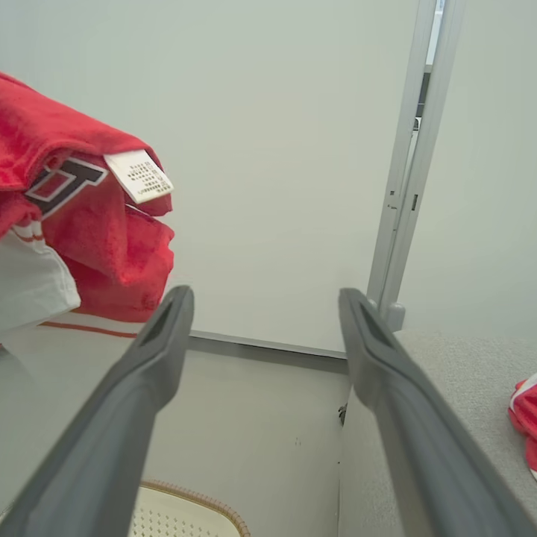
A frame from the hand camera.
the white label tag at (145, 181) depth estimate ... 8 in
